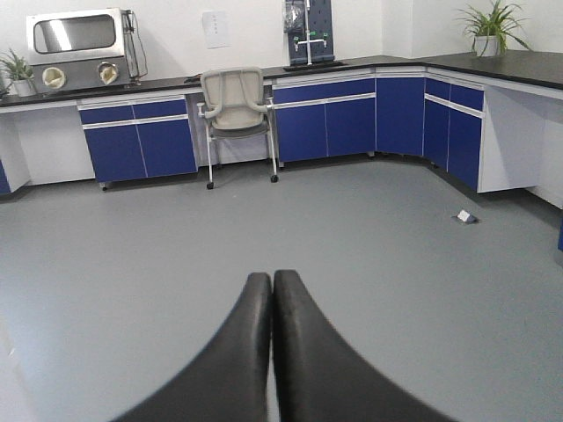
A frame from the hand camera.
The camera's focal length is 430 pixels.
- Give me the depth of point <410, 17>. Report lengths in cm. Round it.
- about 313 cm
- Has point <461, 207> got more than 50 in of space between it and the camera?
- yes
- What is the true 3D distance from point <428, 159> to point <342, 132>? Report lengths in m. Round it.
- about 0.66 m
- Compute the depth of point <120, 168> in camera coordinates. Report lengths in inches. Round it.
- about 130 in
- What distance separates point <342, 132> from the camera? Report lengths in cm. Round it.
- about 334 cm
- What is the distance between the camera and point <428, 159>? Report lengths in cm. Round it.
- about 308 cm
